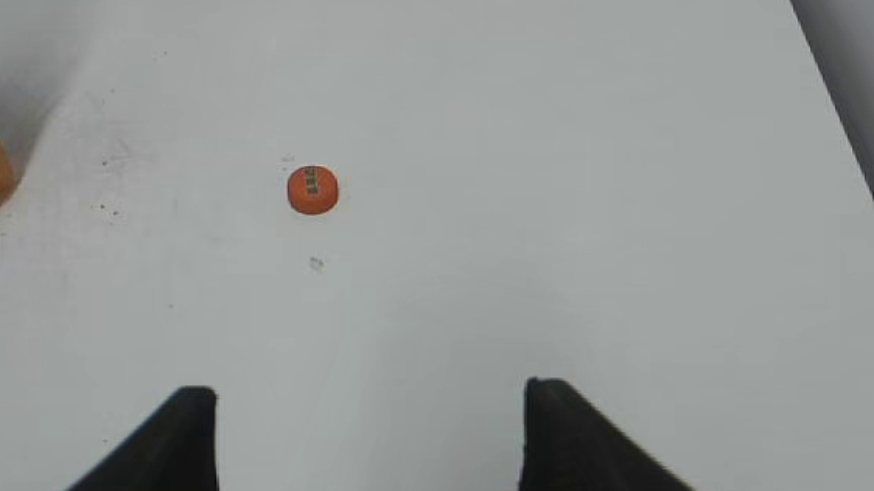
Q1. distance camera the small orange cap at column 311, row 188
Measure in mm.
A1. 436 mm

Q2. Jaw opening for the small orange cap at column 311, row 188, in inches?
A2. 1.1 in

